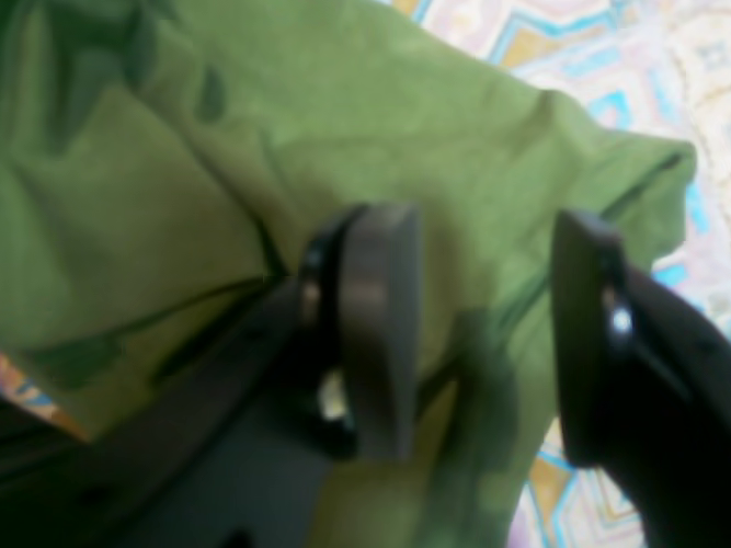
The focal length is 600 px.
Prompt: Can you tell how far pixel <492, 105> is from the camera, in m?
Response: Around 0.184 m.

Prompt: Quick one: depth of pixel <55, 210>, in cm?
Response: Somewhere near 21.1 cm.

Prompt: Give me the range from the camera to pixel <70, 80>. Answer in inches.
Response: 8.3 in, roughly.

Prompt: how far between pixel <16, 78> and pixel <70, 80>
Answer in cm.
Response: They're about 1.7 cm apart.

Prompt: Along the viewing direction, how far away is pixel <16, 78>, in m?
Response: I'd say 0.214 m.

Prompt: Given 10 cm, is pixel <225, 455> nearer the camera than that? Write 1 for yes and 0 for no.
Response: 1

